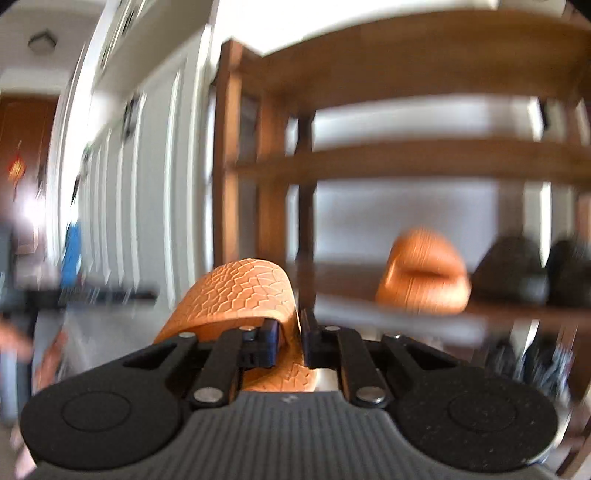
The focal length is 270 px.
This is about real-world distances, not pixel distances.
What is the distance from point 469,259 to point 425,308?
38.3 cm

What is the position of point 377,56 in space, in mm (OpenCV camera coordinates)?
(154, -341, 387)

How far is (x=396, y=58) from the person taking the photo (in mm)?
382

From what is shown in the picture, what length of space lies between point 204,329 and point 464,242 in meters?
0.60

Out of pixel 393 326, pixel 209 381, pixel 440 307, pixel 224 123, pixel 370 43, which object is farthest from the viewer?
pixel 393 326

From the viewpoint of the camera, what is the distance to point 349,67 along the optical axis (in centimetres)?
43.3

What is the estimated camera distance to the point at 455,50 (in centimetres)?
31.3

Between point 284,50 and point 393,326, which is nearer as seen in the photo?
point 284,50

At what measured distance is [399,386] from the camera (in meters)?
0.07

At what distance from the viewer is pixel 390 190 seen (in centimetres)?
62.7

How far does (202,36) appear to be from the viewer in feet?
1.69

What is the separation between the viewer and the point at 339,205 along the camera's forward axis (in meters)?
0.71

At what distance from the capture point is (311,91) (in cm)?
54.2

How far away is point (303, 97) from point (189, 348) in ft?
2.03

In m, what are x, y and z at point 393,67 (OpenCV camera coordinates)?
(0.193, -0.342, 0.414)

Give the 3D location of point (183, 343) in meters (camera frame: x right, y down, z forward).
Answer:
(-0.035, 0.031, 0.082)

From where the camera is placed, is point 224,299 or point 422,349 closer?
point 422,349

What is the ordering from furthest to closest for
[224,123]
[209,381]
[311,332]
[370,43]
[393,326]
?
[393,326] > [224,123] > [370,43] > [311,332] > [209,381]

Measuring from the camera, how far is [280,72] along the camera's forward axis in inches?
18.31

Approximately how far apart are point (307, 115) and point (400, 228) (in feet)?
1.18

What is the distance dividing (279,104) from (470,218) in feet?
1.65

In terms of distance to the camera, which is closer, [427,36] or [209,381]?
[209,381]

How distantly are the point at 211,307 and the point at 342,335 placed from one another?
5.8cm
